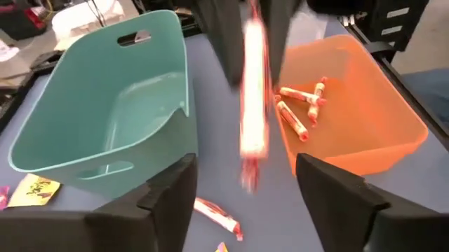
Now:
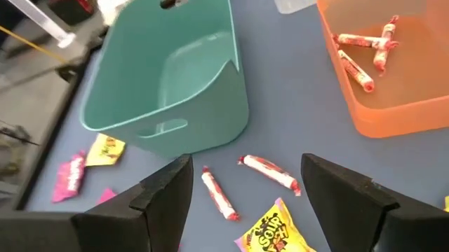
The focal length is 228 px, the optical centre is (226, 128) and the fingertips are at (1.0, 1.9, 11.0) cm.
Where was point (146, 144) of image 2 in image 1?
[86, 185]
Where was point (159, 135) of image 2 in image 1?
[102, 176]
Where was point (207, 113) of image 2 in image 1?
[154, 156]
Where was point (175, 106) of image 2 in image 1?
[122, 150]
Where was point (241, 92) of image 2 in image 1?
[191, 135]
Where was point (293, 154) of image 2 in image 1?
[237, 200]
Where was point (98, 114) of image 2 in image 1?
[31, 153]
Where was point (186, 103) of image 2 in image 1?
[134, 148]
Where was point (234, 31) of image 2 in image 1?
[187, 74]
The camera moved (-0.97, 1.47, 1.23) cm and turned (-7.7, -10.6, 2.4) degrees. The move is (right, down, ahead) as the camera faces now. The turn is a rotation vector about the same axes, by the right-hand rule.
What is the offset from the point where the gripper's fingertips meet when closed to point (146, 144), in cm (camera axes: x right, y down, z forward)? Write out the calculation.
In image 1: (86, 185)
Lens distortion: small, but the shift is too small to rely on once the turn is undone
Estimated depth ≈ 26.9 cm
Right of the camera = (x − centre x) × depth ÷ focal length = (146 − 226) × 26.9 ÷ 228 = -9.4 cm
Down from the camera = (y − centre y) × depth ÷ focal length = (144 − 128) × 26.9 ÷ 228 = 1.9 cm
From the fingertips = (right, down, depth) − fingertips = (-9.4, 1.9, 26.9) − (1.0, 1.9, 11.0) = (-10.4, 0.0, 15.9) cm
Between the fingers? no
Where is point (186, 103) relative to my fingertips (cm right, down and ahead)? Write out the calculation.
In image 1: (134, 148)
Lens distortion: small
With the camera's turn undone = (134, 148) rotated by (7.7, 10.6, -2.4) degrees = (181, 120)
Disparity in y = 120 − 103 = 17 px
Pixels from centre = 120 − 128 = -8 px
Depth = (focal length × move down − pixels from centre × move ahead) ÷ disparity = (228 × 1.47 − (-8) × 1.23) ÷ 17 = (335.16 − (-9.84)) ÷ 17 = 345 ÷ 17 = 20.3 cm
Right of the camera = (x − centre x) × depth ÷ focal length = (186 − 226) × 20.3 ÷ 228 = -3.6 cm
Down from the camera = (y − centre y) × depth ÷ focal length = (103 − 128) × 20.3 ÷ 228 = -2.2 cm
From the fingertips = (right, down, depth) − fingertips = (-3.6, -2.2, 20.3) − (1.0, 1.9, 11.0) = (-4.6, -4.1, 9.3) cm
Between the fingers? no
